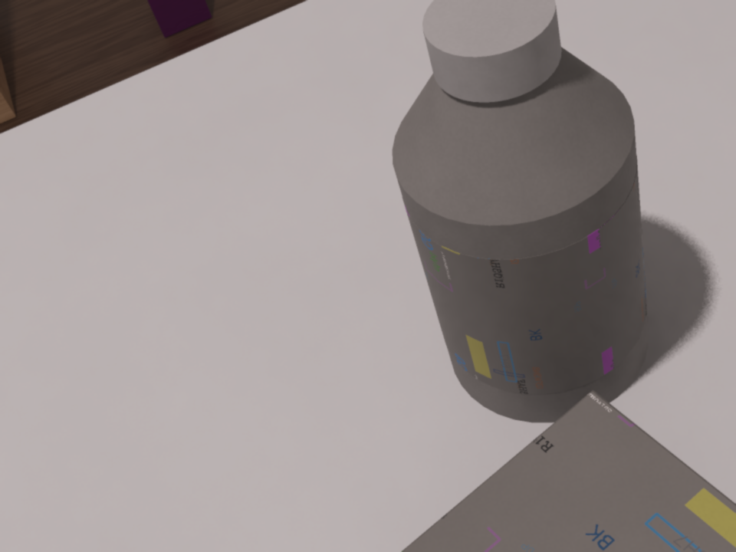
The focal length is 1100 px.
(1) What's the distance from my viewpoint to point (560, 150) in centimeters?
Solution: 25.0 centimetres
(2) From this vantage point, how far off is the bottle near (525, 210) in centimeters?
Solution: 25.3 centimetres
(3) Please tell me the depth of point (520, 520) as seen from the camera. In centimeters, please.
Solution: 26.8 centimetres
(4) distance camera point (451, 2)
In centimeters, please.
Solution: 25.1 centimetres
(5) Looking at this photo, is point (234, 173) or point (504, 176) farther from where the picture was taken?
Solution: Point (234, 173)
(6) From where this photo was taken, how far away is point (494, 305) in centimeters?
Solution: 27.9 centimetres
